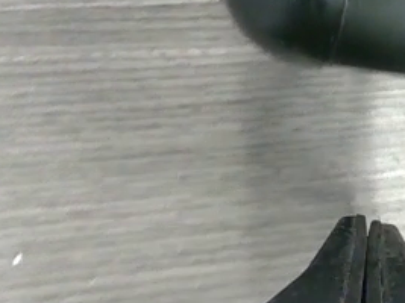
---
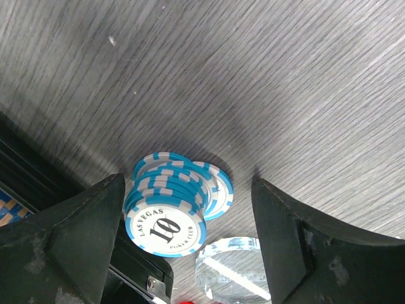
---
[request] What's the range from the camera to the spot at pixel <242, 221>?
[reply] approx. 16.8 centimetres
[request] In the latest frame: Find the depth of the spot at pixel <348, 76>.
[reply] approx. 12.0 centimetres
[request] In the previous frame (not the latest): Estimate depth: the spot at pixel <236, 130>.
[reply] approx. 15.0 centimetres
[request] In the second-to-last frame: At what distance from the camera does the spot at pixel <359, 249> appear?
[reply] approx. 12.0 centimetres
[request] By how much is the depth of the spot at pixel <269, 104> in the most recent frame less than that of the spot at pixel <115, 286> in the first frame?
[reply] 3.3 centimetres
